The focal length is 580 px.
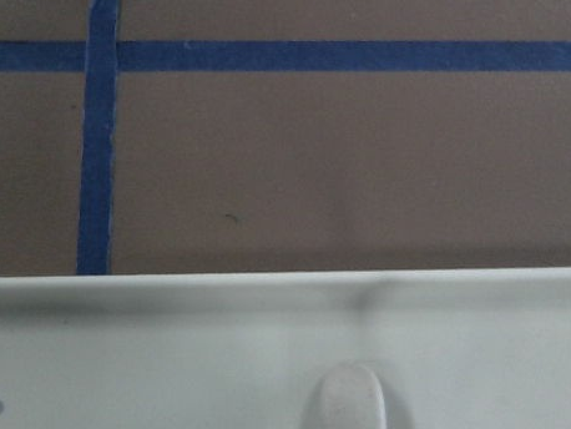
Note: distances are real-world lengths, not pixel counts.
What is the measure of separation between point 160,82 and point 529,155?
4.61 inches

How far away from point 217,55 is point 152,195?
4.8 centimetres

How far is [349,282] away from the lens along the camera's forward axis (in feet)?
0.55

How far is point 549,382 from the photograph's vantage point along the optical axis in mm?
163

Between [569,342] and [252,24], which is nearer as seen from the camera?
[569,342]

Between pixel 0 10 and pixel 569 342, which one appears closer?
pixel 569 342

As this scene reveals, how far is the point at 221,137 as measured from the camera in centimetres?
18.0

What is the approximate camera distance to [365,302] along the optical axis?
0.553ft

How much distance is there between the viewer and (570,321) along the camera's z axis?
0.543 ft

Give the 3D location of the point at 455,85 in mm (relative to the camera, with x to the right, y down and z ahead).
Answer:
(54, -41, 181)

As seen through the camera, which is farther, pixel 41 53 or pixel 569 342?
pixel 41 53

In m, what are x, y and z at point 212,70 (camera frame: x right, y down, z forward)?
(-0.023, -0.045, 0.183)

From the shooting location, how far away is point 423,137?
179 millimetres

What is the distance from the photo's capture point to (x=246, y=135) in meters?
0.18

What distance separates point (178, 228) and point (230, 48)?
59 millimetres

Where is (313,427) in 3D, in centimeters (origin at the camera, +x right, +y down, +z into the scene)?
(0.8, 6.1, 16.4)

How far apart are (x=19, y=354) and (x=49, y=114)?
2.86 inches

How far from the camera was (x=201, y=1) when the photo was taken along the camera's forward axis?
187 millimetres

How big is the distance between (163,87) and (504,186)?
0.11 metres

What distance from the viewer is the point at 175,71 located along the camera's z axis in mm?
184

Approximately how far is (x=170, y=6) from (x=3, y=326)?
109 millimetres
